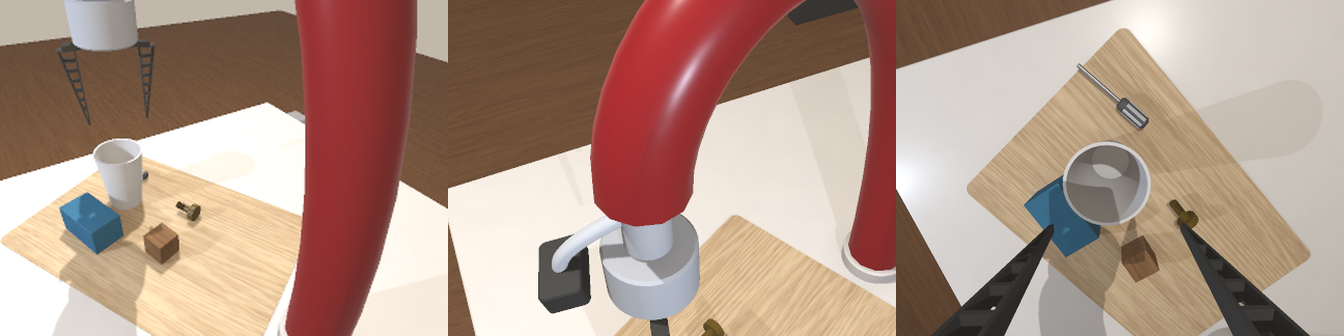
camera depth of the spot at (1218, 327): 380 mm
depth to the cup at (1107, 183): 292 mm
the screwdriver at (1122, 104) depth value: 272 mm
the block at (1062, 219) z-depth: 275 mm
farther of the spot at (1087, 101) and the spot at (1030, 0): the spot at (1030, 0)
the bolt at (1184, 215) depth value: 306 mm
